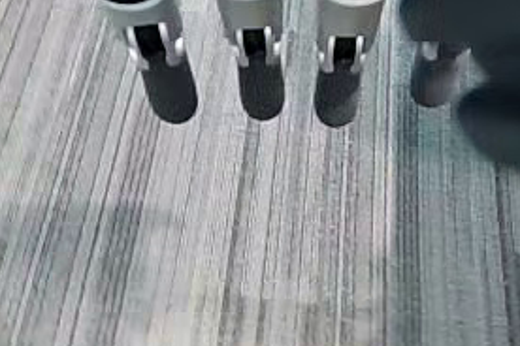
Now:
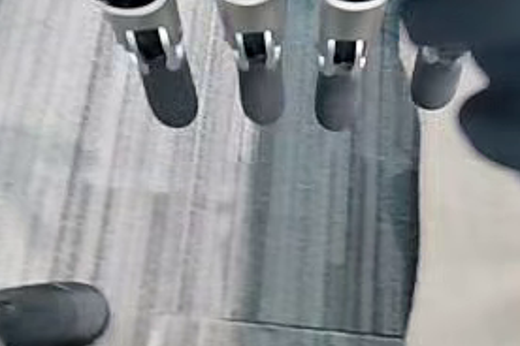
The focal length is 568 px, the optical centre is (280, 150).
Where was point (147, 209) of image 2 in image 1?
[298, 320]
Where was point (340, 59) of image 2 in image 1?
on the gripper
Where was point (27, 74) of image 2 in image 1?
[180, 195]
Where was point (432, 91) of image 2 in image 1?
on the gripper
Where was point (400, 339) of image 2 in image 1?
out of view
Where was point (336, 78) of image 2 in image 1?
on the gripper
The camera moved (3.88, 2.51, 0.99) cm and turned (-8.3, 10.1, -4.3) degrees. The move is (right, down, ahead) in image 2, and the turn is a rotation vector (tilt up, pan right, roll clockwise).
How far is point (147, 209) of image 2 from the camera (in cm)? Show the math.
Match in image 1: (298, 320)
Lens distortion: small
With the camera's turn undone = (298, 320) rotated by (8.3, -10.1, 4.3) degrees = (189, 232)
Parallax in x = 189 − 147 = 42 px
Pixels from centre = 189 − 280 = -91 px
Depth = (focal length × move right − pixels from centre × move ahead) / parallax = (568 × 3.88 − (-91) × 0.99) / 42 = (2203.84 − (-90.09)) / 42 = 2293.93 / 42 = 54.6 cm
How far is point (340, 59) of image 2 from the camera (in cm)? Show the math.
Match in image 1: it moves with the camera, so can't triangulate
Depth ≈ 16.2 cm
